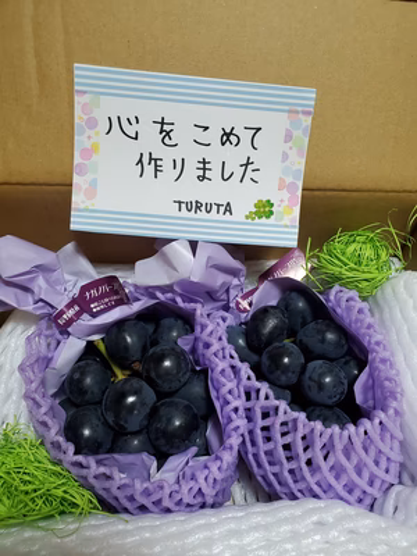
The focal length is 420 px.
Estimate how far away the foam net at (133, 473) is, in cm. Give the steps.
Endpoints: (27, 405), (243, 405)
True size ≈ 13.6 cm
Size in pixels = 243 - 27 = 216 px
Depth = focal length · true size / size in pixels = 420 · 13.6 / 216 = 26.4 cm
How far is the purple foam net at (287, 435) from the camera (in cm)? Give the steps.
Endpoints: (337, 286), (337, 500)
True size ≈ 14.1 cm
Size in pixels = 500 - 286 = 214 px
Depth = focal length · true size / size in pixels = 420 · 14.1 / 214 = 27.7 cm
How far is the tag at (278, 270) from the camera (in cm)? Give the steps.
Endpoints: (238, 311), (305, 257)
True size ≈ 5.6 cm
Size in pixels = √((305 - 238)² + (311 - 257)²) = 86 px
Depth = focal length · true size / size in pixels = 420 · 5.6 / 86 = 27.3 cm
